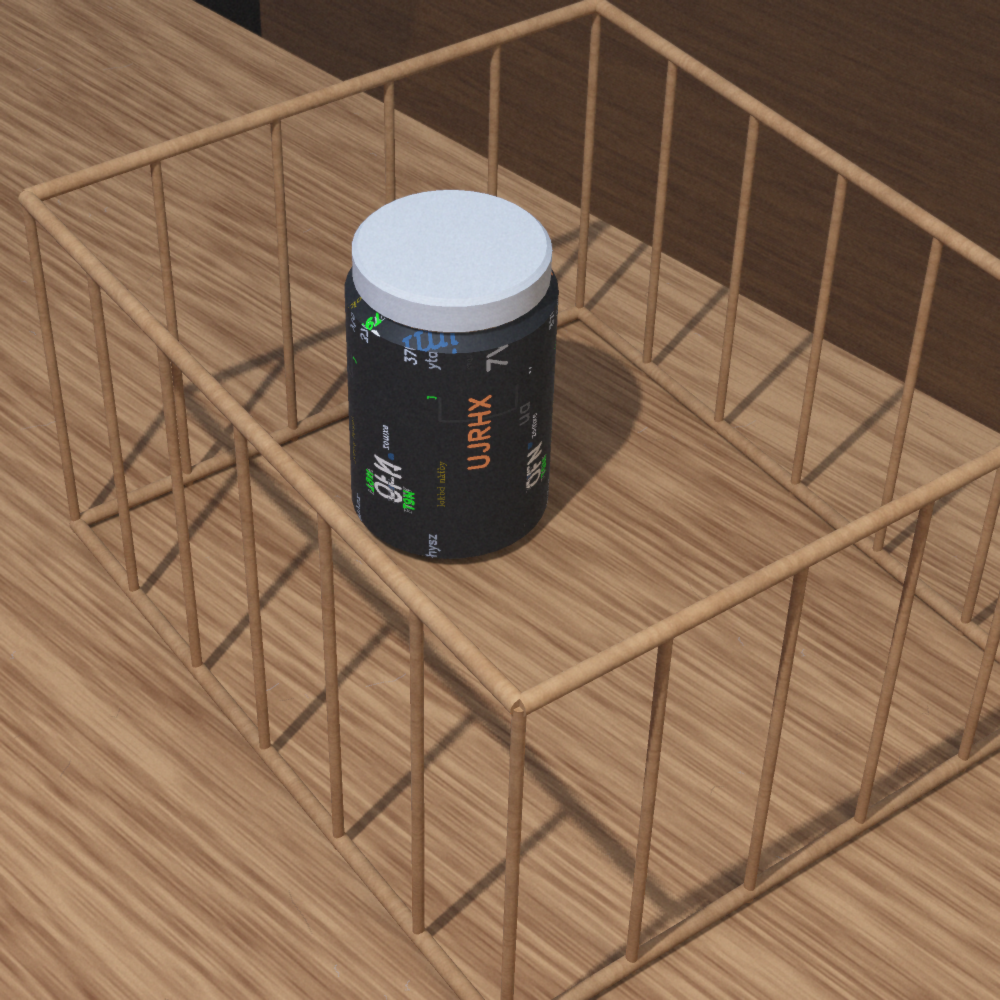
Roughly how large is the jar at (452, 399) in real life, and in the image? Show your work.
Real size ≈ 13.9 cm
Edges: (452, 190), (452, 558)
Apparent size = 558 - 190 = 368 px
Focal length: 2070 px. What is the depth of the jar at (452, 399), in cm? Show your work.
Depth = focal length × real size / apparent size = 2070 × 13.9 / 368 = 78.2 cm
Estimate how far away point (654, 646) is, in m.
0.554
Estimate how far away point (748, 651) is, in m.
0.768
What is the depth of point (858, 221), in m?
2.587
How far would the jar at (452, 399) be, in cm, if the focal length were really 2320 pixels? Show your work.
Depth = focal length × real size / apparent size = 2320 × 13.9 / 368 = 87.6 cm
